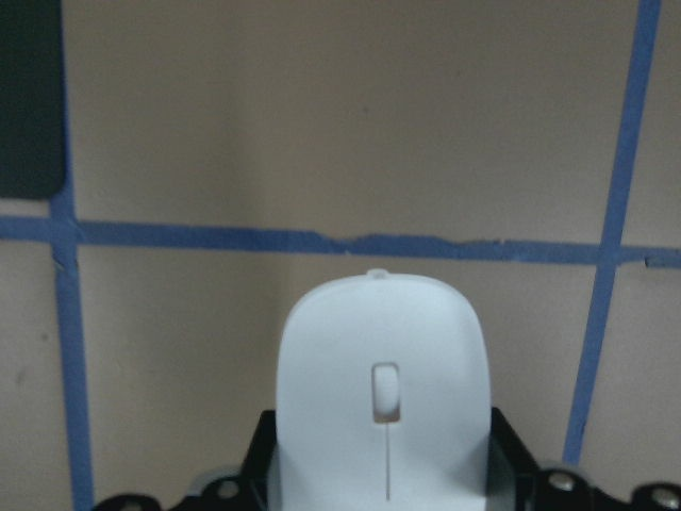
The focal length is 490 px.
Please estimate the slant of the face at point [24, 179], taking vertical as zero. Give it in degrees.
89
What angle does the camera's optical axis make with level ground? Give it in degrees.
75
